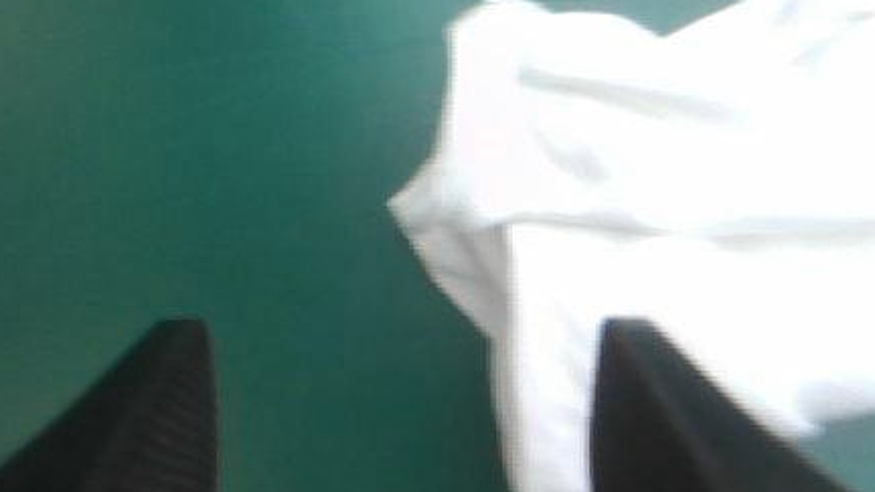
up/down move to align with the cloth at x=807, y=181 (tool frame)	down by 3.0cm
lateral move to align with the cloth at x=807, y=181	right by 10.1cm
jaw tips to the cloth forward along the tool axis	12.9cm
